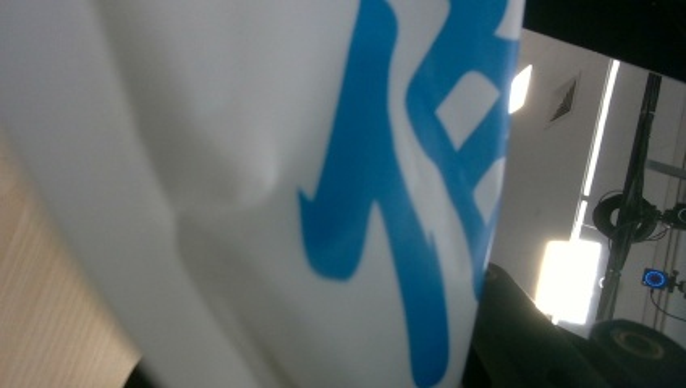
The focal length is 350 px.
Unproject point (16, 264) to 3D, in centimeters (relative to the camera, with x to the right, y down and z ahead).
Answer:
(-15.2, 3.3, 16.3)

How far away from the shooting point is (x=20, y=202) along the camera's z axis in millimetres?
155

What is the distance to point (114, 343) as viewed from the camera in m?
0.268

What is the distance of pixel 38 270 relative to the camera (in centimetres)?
17.6

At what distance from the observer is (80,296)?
0.700 ft

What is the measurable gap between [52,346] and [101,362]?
2.64 inches

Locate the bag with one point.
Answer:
(267, 186)

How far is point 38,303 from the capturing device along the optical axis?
18.2 cm

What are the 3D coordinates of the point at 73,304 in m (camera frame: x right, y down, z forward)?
(-0.161, 0.067, 0.209)

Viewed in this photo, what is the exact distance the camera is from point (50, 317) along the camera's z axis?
194 millimetres

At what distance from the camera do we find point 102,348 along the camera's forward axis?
253mm

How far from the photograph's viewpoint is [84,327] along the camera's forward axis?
0.227 m
